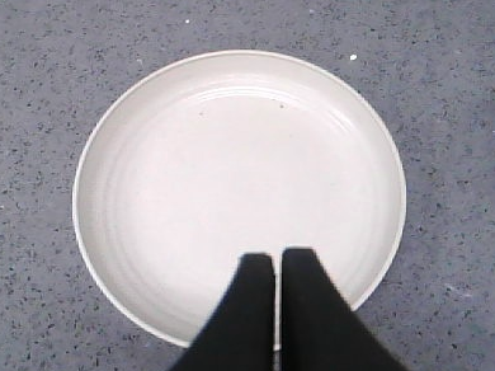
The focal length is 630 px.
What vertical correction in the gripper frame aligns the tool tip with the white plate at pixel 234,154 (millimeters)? 88 mm down.
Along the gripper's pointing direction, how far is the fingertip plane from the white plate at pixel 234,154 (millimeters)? 270 mm.
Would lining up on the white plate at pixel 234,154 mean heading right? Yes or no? No.
